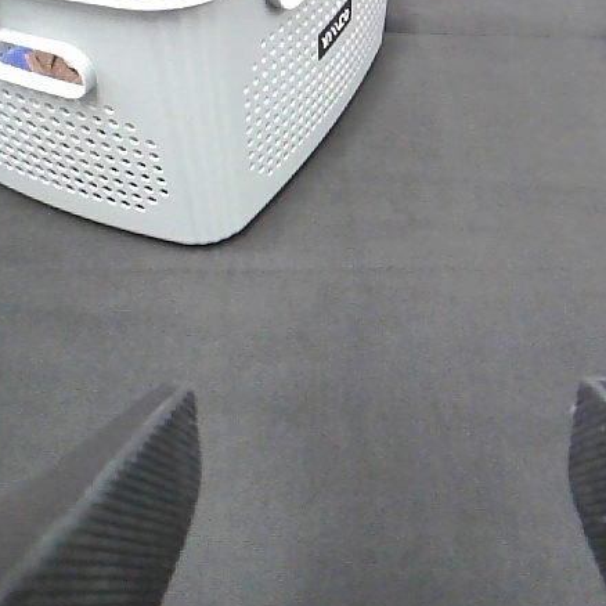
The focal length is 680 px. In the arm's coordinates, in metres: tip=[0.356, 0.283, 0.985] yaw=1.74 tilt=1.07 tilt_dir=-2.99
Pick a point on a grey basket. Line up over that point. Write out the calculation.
Grey basket: at (194, 130)
Going straight down, the gripper lands: below the picture
Offset right in the picture ≈ -0.102 m
Offset up in the picture ≈ 0.257 m
Picture right, in the arm's axes = (cos(yaw), sin(yaw)) = (cos(1.74), sin(1.74)) = (-0.168, 0.986)
Picture up, in the arm's axes = (-sin(yaw), cos(yaw)) = (-0.986, -0.168)
Move = offset right * picture right + offset up * picture up = -0.102 * (-0.168, 0.986) + 0.257 * (-0.986, -0.168) = (-0.236, -0.144) m
Target = tip + move = (0.356, 0.283) + (-0.236, -0.144) = (0.120, 0.139) m
Length of the move = sqrt((-0.236)^2 + (-0.144)^2) = 0.276 m
Already lined up (within 0.02 m)? 0.276 >= 0.02, so no
